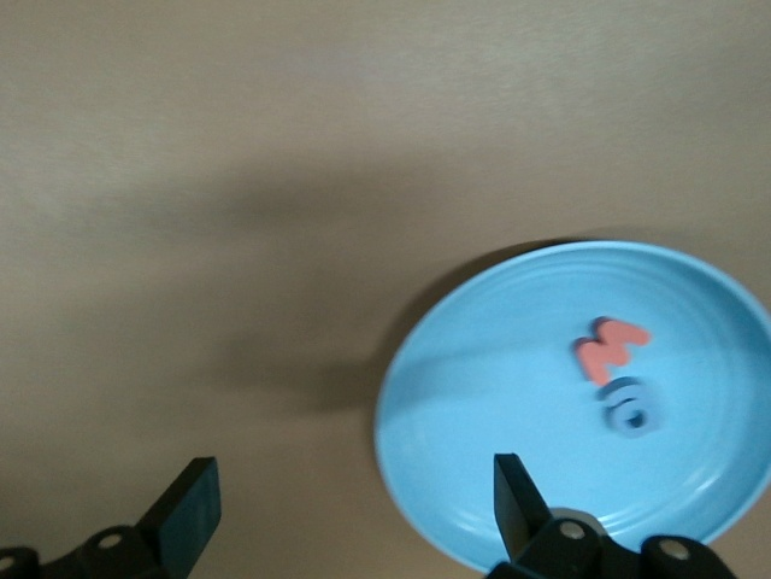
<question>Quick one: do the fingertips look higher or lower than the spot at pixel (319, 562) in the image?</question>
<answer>higher</answer>
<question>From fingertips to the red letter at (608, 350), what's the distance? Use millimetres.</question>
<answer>approx. 136 mm</answer>
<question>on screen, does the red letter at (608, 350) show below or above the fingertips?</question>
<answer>above</answer>
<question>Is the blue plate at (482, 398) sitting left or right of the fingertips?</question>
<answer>right</answer>
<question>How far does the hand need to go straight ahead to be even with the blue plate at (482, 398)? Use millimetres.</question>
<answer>approx. 79 mm</answer>
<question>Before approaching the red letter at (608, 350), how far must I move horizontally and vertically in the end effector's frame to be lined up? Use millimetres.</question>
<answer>right by 118 mm / up by 24 mm</answer>
